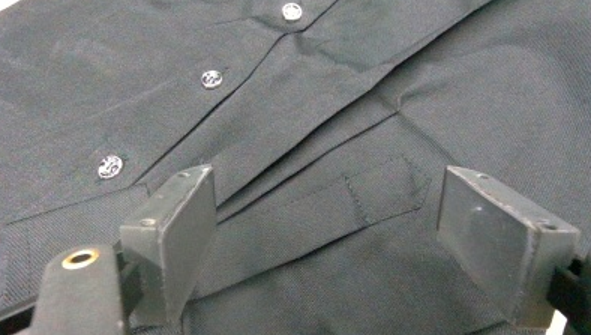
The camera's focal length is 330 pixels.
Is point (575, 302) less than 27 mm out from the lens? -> No
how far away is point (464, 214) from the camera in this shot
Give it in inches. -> 3.4
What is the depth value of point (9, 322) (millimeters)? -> 55
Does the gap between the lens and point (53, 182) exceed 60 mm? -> Yes
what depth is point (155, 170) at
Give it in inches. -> 5.7
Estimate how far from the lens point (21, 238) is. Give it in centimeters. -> 11.5
